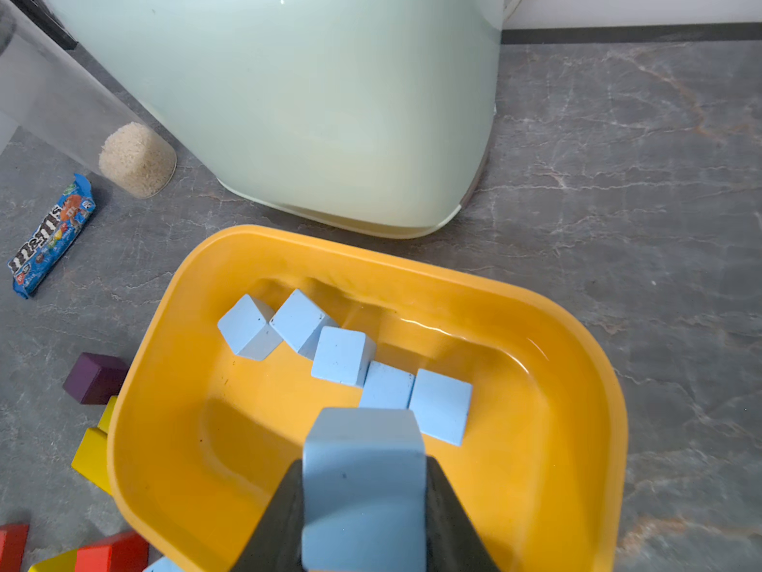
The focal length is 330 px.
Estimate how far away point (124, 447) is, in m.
0.187
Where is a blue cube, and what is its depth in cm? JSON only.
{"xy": [388, 384], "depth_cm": 19.5}
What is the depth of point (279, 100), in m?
0.142
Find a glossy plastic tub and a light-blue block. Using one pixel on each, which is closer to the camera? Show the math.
Glossy plastic tub: at (214, 416), depth ≈ 23.9 cm
Light-blue block: at (363, 446), depth ≈ 7.9 cm
Depths: 7.9 < 23.9
Closer to the camera: light-blue block
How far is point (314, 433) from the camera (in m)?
0.085
